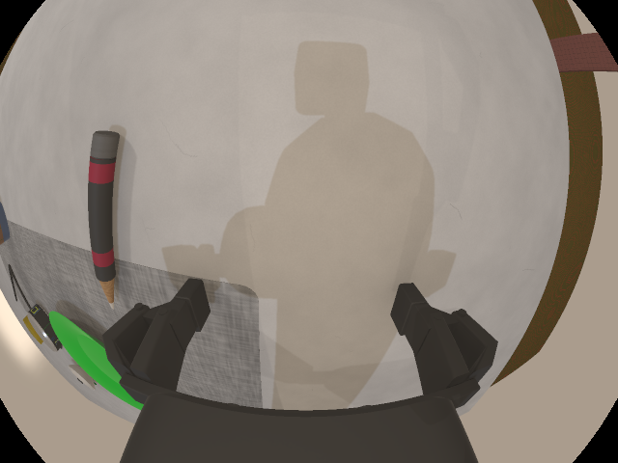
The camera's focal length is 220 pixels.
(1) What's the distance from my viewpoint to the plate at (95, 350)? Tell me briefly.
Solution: It's 15.5 cm away.
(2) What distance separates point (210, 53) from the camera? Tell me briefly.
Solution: Around 6.8 cm.
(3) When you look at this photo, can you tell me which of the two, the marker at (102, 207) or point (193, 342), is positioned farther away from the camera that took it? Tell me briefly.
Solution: Point (193, 342), by depth.
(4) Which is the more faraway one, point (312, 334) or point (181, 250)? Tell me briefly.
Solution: Point (312, 334) lies farther out.
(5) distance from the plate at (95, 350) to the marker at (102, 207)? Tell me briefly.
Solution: It comes to 25.1 cm.
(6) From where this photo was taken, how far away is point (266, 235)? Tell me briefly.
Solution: 10.2 cm.
